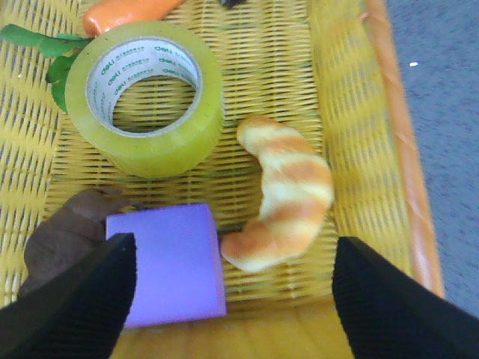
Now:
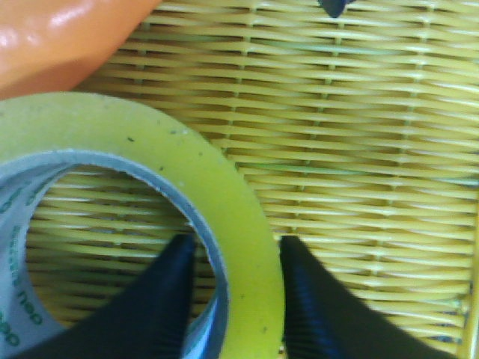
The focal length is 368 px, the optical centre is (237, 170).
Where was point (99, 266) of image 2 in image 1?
[146, 125]
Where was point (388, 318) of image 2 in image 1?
on the gripper
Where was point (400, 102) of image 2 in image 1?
[271, 40]
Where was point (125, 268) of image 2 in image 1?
[159, 123]
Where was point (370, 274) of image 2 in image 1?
[275, 108]
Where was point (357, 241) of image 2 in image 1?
[265, 96]
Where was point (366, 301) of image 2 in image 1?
on the gripper
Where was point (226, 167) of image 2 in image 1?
[193, 36]
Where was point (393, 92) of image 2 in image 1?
[267, 37]
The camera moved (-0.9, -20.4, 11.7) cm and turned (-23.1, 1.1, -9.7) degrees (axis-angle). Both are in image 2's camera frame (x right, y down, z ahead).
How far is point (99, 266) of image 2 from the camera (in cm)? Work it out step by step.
Same point in image 1: (146, 125)
Lens distortion: small
Corrected for the turn = (146, 125) rotated by (23.1, -1.1, 9.7) degrees = (148, -62)
Disparity in y = -62 − 266 = -328 px
Pixels from centre = -62 − 170 = -232 px
Depth = (focal length × move down − pixels from centre × move ahead) / disparity = (368 × (-20.4) − (-232) × 11.7) / (-328) = (-7507.2 − (-2714.4)) / (-328) = -4792.8 / (-328) = 14.6 cm
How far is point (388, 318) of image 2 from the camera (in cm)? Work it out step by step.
Same point in image 1: it moves with the camera, so can't triangulate
Depth ≈ 7.2 cm
